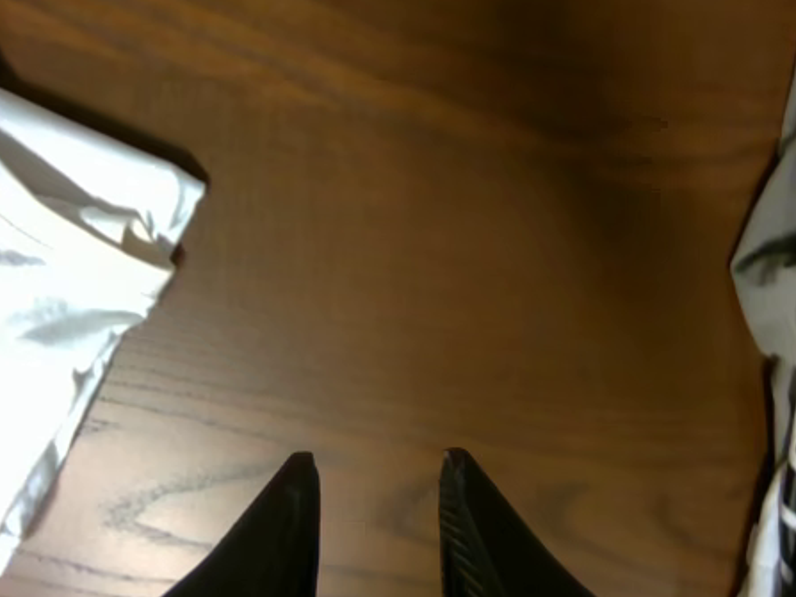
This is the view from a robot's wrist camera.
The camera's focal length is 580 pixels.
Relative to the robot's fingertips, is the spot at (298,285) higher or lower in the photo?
In the photo, the spot at (298,285) appears higher than the robot's fingertips.

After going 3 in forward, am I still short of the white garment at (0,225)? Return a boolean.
true

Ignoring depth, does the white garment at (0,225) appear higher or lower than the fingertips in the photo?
In the photo, the white garment at (0,225) appears higher than the fingertips.

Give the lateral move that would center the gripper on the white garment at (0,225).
I need to move sideways to line up with the white garment at (0,225), and the move is 6.1 in to the left.

